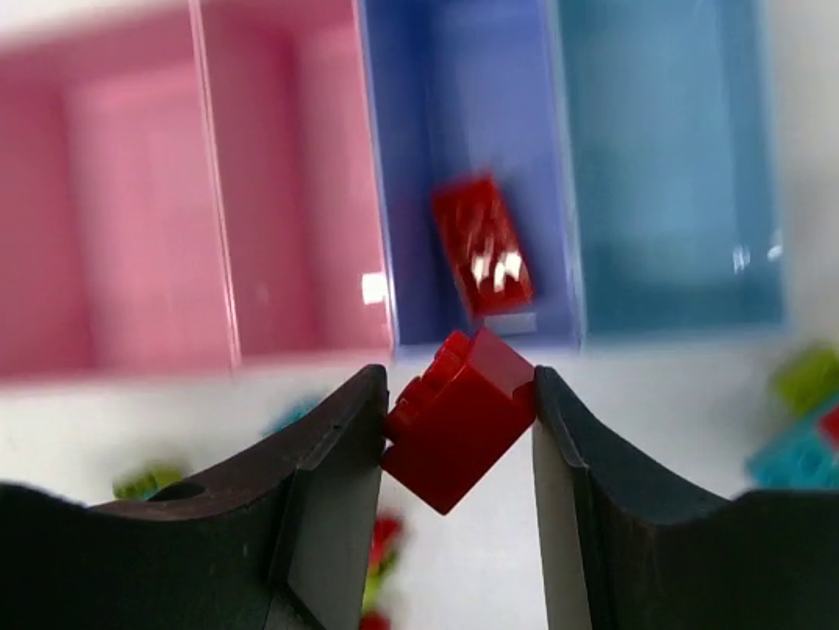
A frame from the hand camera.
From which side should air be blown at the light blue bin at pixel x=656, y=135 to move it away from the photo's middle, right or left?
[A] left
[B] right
A

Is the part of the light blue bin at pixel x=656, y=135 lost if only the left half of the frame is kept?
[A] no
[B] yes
B

